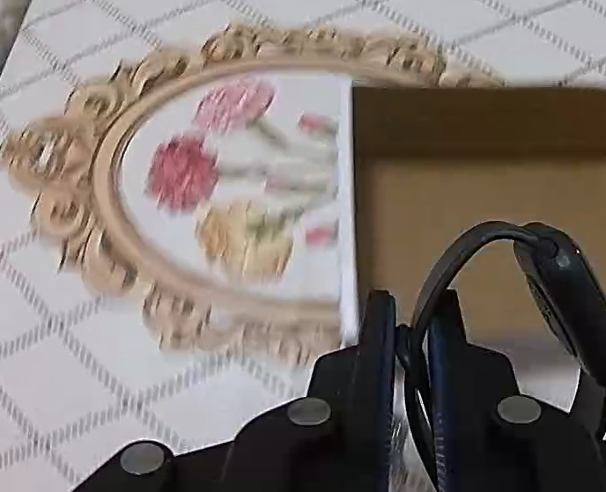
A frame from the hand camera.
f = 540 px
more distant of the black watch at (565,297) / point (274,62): point (274,62)
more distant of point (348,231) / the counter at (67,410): counter at (67,410)
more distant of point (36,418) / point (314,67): point (314,67)
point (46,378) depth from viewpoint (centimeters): 27.3
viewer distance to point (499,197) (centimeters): 28.9
